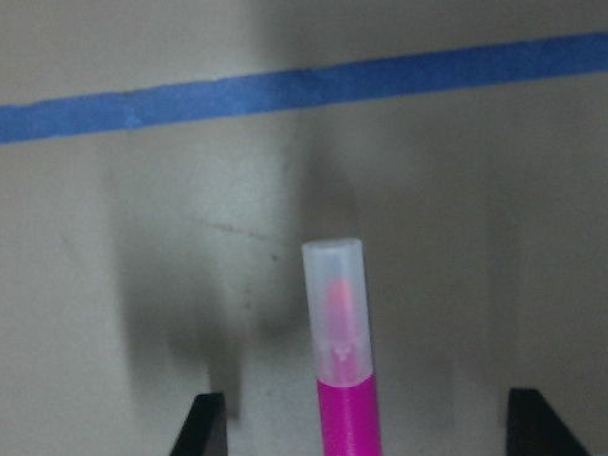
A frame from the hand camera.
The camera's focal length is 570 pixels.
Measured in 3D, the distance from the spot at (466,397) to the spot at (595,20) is 10.8 cm.
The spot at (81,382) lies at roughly 16.6 cm from the camera.
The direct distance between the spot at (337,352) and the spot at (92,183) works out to 8.1 cm.
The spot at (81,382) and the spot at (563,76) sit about 15.8 cm from each other.
